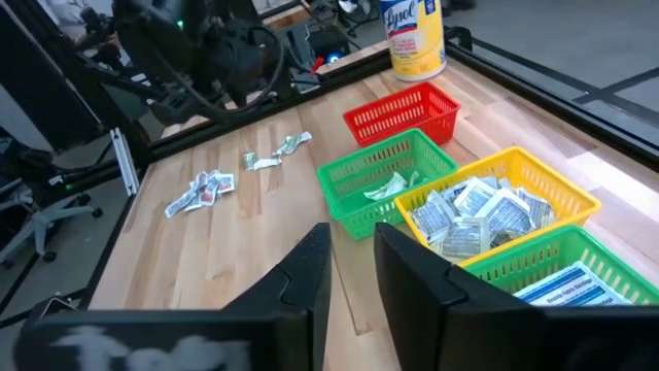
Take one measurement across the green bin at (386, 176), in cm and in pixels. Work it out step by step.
True size ≈ 15.3 cm
Edge pixels: (328, 208), (448, 156)
Apparent size = √((448 - 328)² + (208 - 156)²) = 131 px
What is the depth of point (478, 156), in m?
0.46
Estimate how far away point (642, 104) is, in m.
1.63
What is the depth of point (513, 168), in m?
0.37
